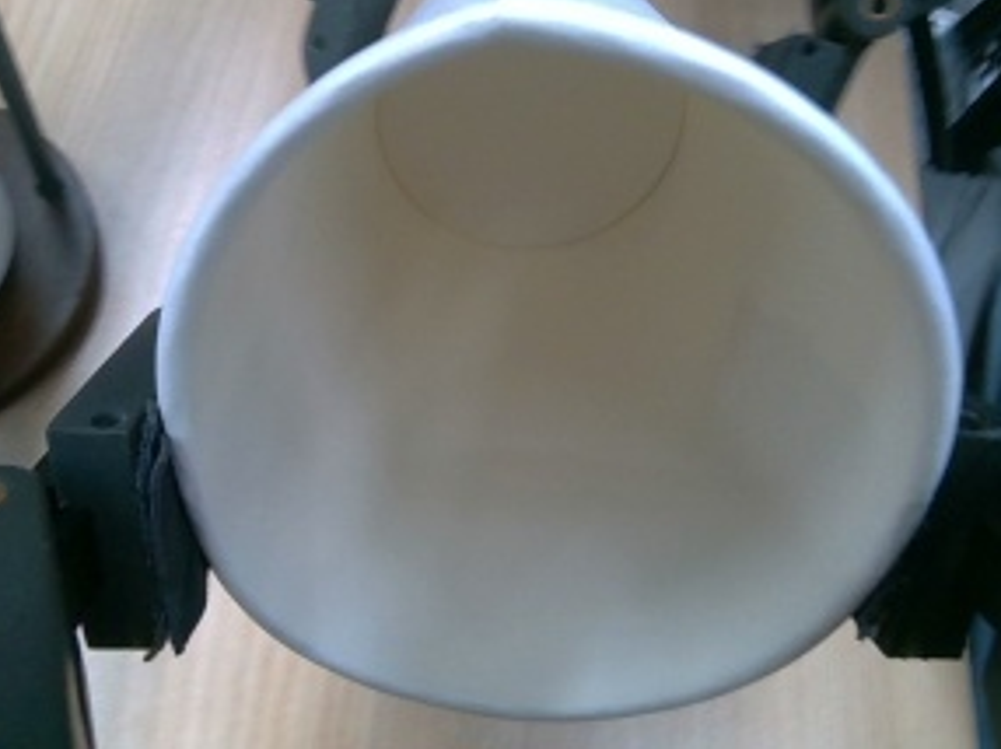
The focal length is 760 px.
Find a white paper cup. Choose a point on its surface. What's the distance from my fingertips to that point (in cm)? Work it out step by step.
Where the fingertips would meet: pixel (478, 379), depth ≈ 11.4 cm
White paper cup: pixel (558, 355), depth ≈ 11.2 cm
Ahead = object depth − fingertip depth = 11.2 − 11.4 = -0.2 cm
Right of the fingertips ≈ 1.2 cm
Down from the fingertips ≈ -0.4 cm
Straight-line distance = √(ahead² + right² + down²) = √((-0.2)² + 1.2² + (-0.4)²) = 1.3 cm
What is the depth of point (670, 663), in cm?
7.8
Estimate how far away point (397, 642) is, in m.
0.08
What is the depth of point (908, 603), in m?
0.07
